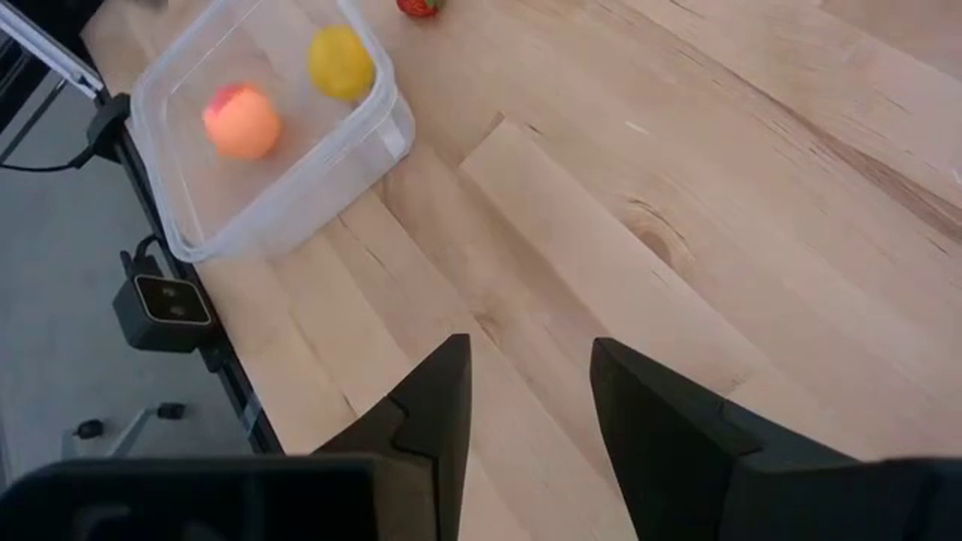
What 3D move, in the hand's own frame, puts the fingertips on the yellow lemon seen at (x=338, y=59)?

left 97 millimeters, up 76 millimeters, forward 237 millimeters

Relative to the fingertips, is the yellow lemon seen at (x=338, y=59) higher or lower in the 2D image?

higher

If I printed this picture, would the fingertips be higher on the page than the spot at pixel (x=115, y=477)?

yes

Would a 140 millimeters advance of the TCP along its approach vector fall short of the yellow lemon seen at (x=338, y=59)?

yes

